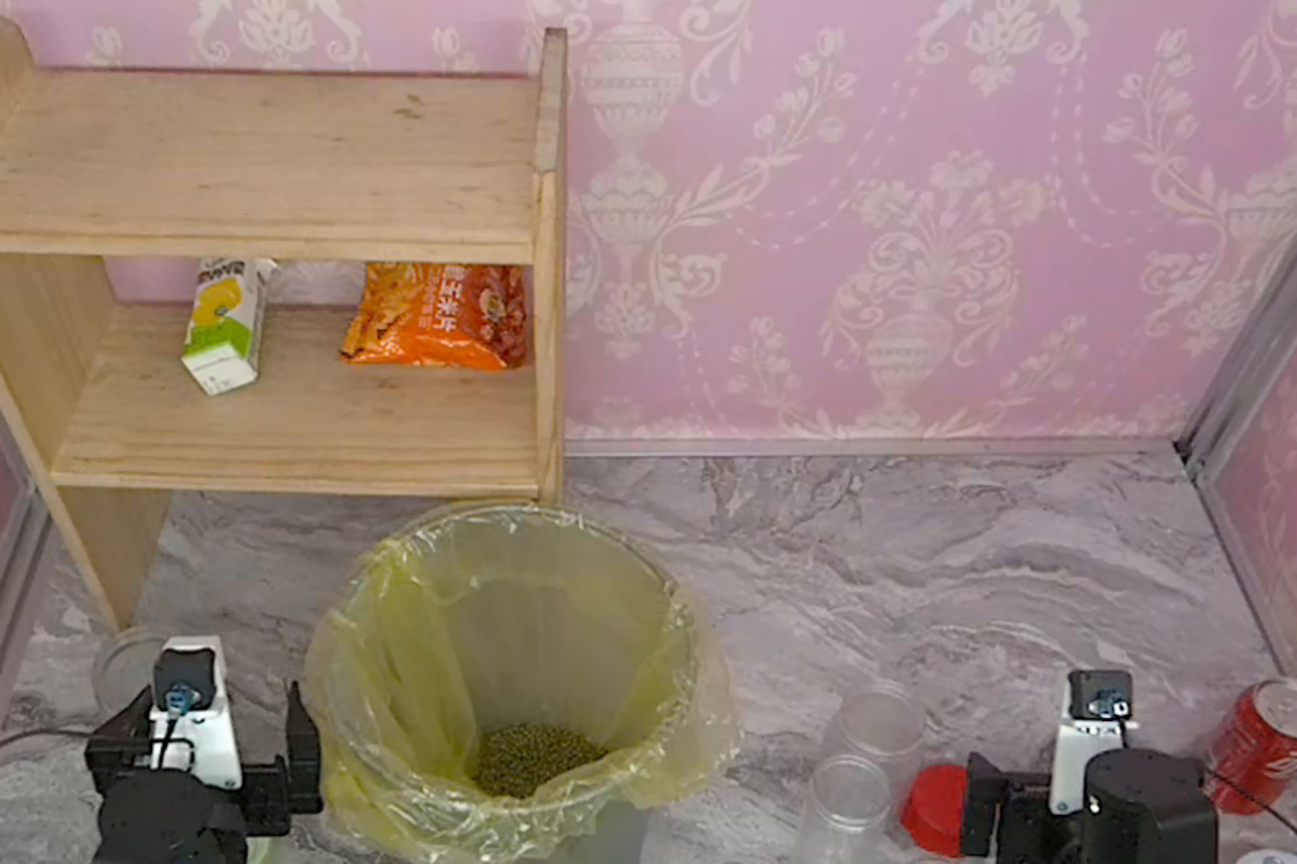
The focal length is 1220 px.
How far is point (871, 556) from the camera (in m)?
1.150
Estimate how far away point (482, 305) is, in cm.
98.4
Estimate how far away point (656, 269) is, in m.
1.094
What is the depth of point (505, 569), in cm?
84.9
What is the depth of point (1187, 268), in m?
1.099
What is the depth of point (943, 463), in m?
1.225
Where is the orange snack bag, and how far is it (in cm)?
(410, 315), 96.8 cm
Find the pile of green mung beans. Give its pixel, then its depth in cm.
(518, 758), 98.1 cm
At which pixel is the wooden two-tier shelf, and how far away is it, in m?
(182, 282), 0.992 m
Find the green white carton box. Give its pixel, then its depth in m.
(222, 350), 0.941 m
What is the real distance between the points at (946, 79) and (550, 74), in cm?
36.0
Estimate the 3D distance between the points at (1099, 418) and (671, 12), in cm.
63.7
